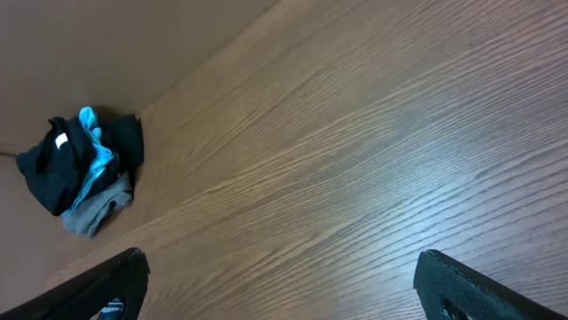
**Question:** Measure the width of the cloth at (x=56, y=161) from the image. I need it in centimeters.
**Answer:** 20.4 centimeters

**Question:** Give the depth of the cloth at (x=56, y=161) relative to the camera. I need it in centimeters.
**Answer:** 69.9 centimeters

